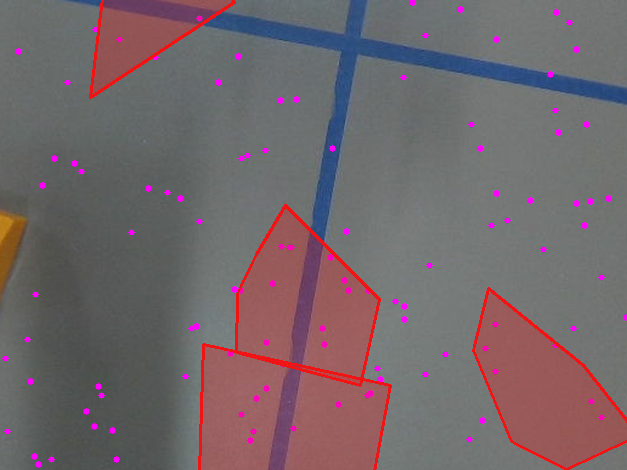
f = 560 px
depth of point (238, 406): 34.9 cm
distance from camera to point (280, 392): 35.1 cm
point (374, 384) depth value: 35.6 cm
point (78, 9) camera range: 32.0 cm
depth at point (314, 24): 33.4 cm
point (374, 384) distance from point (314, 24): 22.4 cm
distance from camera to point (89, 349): 33.7 cm
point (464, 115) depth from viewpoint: 34.8 cm
